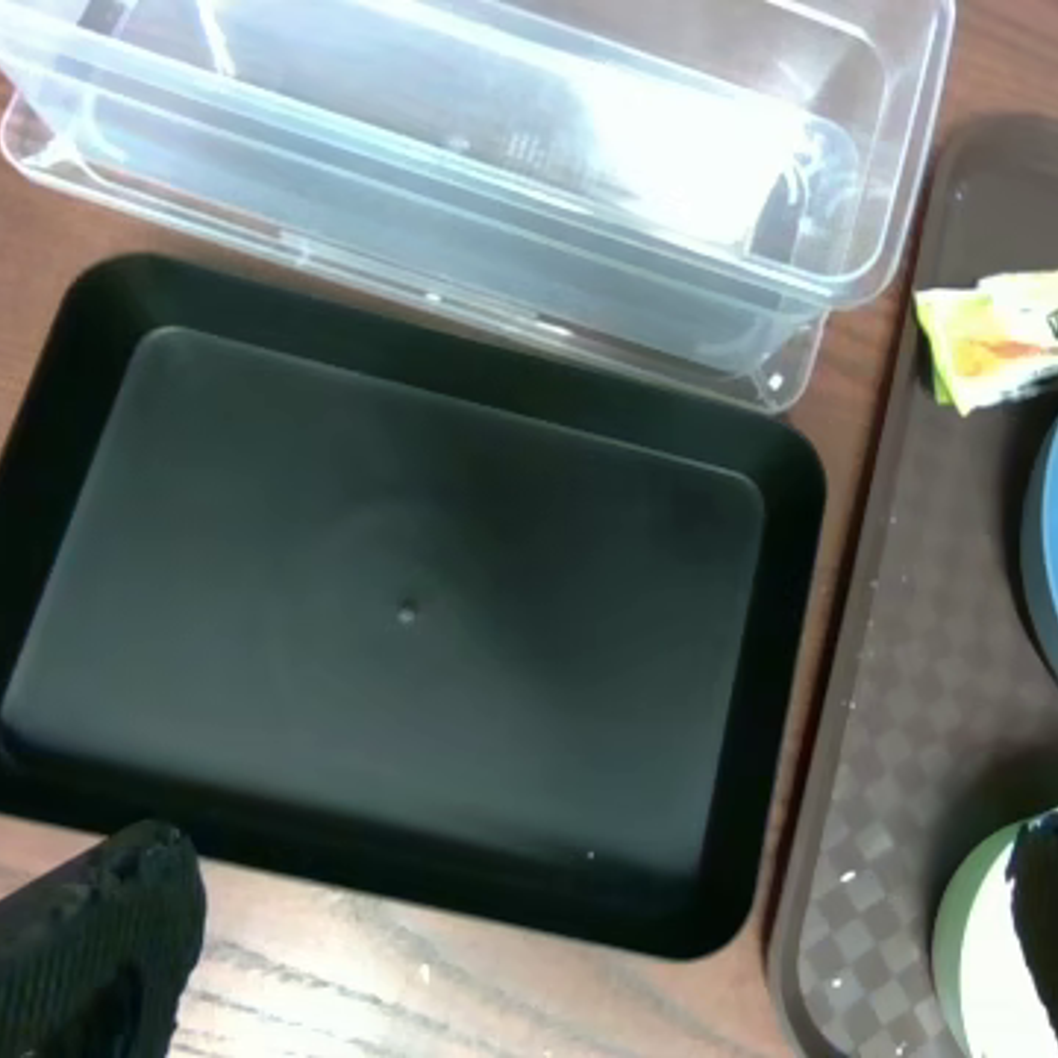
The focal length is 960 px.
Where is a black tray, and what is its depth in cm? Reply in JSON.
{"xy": [368, 621], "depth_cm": 34.3}
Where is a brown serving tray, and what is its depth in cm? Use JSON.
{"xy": [956, 745], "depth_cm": 36.3}
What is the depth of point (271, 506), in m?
0.347
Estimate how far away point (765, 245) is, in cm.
39.6
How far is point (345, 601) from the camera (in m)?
0.344
